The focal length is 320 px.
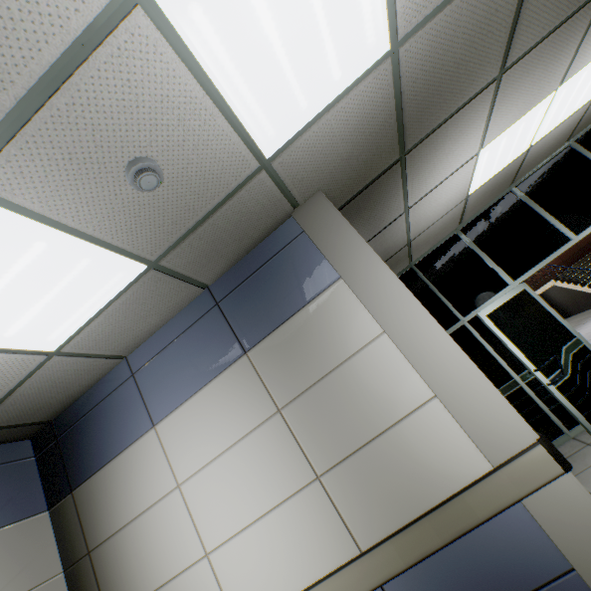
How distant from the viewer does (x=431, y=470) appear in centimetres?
184

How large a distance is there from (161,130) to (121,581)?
313 centimetres

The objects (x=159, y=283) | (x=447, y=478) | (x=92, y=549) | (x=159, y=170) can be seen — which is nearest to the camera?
(x=159, y=170)

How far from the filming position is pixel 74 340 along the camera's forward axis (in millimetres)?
2331

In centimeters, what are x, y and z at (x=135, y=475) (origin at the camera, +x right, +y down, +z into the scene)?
(-128, 145, 256)

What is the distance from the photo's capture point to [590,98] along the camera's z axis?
4.12 m

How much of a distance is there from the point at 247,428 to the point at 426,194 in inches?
125

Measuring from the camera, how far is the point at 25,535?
2563 mm

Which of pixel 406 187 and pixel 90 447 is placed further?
pixel 406 187

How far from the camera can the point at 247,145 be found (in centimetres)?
187

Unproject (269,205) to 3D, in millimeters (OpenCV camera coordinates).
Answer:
(-190, -655, 2345)

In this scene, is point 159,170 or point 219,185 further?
point 219,185

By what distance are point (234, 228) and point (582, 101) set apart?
4933 millimetres

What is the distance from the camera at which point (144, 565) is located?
2.35 metres

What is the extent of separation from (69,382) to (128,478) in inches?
36.7

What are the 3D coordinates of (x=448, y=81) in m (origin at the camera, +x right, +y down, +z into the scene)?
(1.13, -1.58, 2.36)

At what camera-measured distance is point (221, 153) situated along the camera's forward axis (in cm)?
180

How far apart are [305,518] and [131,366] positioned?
74.5 inches

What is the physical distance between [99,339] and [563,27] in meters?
4.51

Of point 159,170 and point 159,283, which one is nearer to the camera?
point 159,170

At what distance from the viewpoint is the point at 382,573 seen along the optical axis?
1.77m

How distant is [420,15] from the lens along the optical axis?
71.2 inches

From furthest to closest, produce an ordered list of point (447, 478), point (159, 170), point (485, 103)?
point (485, 103), point (447, 478), point (159, 170)
